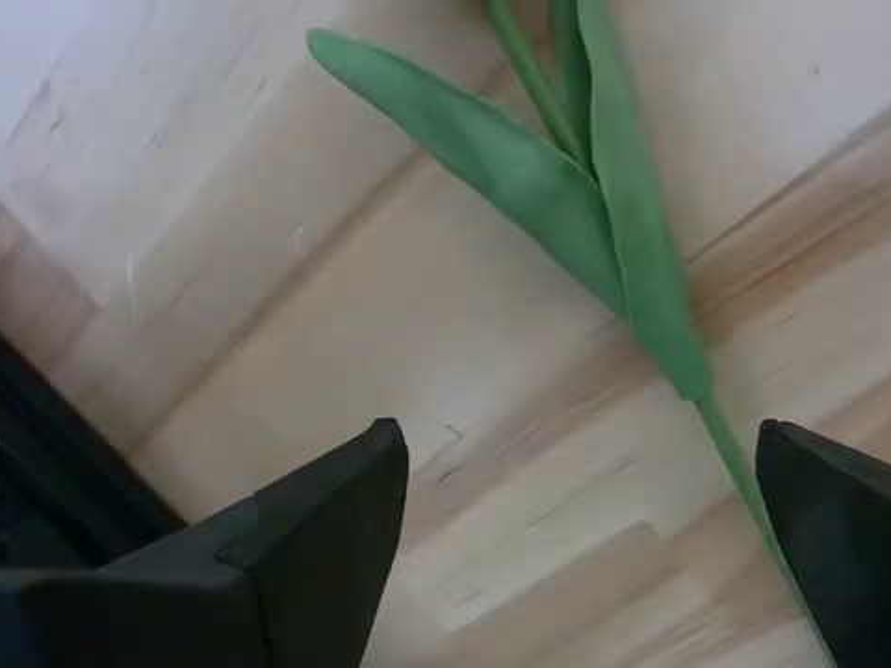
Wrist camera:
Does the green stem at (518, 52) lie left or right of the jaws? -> left
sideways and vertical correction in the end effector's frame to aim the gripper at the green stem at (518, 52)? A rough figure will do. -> left by 0.01 meters / up by 0.07 meters
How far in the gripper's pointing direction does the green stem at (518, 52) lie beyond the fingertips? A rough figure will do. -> 0.03 meters
